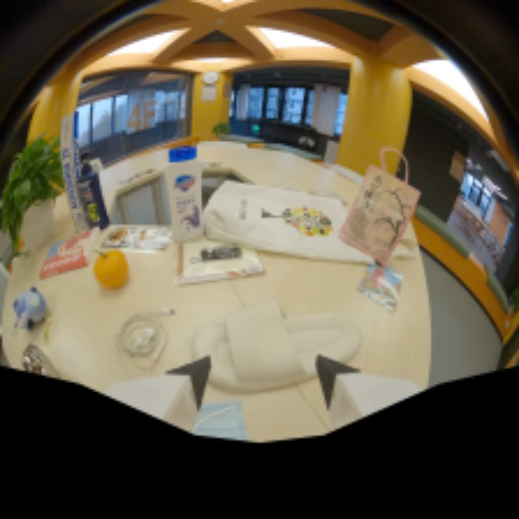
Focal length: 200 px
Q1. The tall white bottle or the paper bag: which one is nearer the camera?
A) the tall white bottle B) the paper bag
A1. A) the tall white bottle

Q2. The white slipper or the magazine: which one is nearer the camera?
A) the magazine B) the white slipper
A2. B) the white slipper

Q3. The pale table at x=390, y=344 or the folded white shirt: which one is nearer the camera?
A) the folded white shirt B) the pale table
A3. B) the pale table

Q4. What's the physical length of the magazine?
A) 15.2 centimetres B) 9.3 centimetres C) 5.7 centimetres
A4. A) 15.2 centimetres

